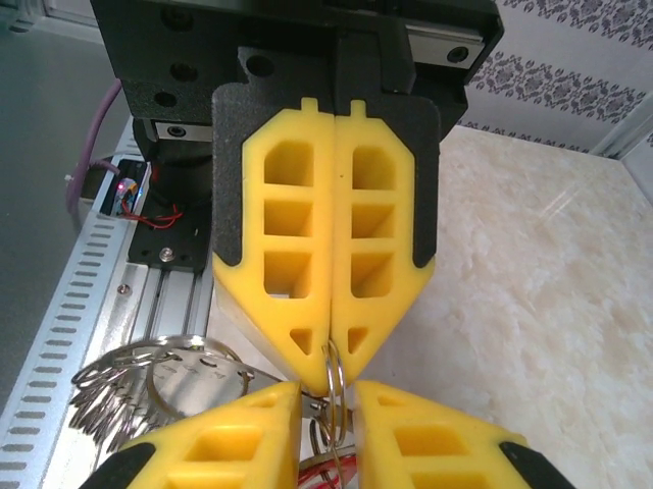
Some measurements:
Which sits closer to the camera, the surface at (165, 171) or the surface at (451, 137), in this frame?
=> surface at (165, 171)
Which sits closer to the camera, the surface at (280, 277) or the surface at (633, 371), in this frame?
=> surface at (280, 277)
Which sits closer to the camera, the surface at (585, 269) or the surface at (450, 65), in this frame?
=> surface at (450, 65)
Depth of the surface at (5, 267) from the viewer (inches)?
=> 13.4
